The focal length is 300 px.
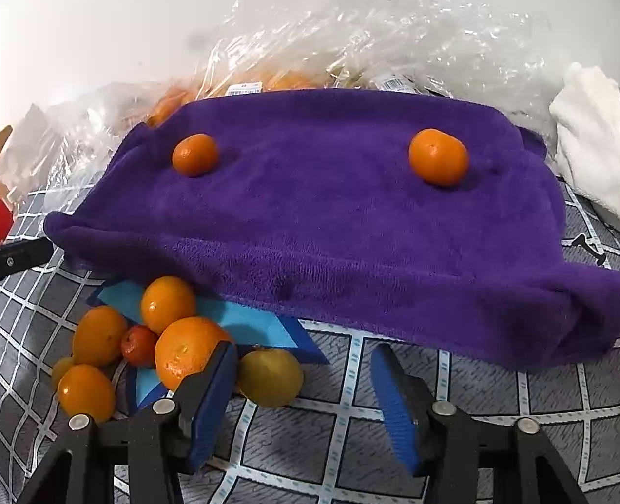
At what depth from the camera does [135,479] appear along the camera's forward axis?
0.041 meters

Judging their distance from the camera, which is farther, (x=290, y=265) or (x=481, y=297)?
(x=290, y=265)

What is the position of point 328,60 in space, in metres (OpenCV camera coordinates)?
(0.024, -0.234, 0.312)

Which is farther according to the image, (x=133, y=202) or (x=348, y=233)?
(x=133, y=202)

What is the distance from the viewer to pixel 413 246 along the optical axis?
16.3 cm

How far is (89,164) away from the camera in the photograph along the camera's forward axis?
297 mm

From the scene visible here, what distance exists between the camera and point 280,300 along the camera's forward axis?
0.143 metres

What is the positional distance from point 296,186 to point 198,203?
0.076m

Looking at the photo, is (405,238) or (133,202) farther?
(133,202)

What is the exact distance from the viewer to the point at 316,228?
0.597 ft

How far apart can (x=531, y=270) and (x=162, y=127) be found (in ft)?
1.075

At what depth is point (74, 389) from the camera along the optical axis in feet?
0.345

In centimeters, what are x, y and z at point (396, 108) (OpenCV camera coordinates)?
(7.8, -13.0, 24.2)

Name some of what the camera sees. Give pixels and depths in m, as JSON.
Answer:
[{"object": "blue sheet", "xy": [249, 323], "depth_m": 0.150}, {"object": "checked grey cloth", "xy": [322, 477], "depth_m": 0.097}, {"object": "yellow-green fruit", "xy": [271, 377], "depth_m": 0.111}, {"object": "large orange", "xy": [185, 348], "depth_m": 0.115}, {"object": "purple towel", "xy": [322, 214], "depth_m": 0.190}]

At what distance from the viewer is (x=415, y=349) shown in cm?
12.9

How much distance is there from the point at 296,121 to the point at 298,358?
0.732 ft

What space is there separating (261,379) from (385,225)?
0.373ft

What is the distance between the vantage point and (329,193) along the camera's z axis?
0.203m
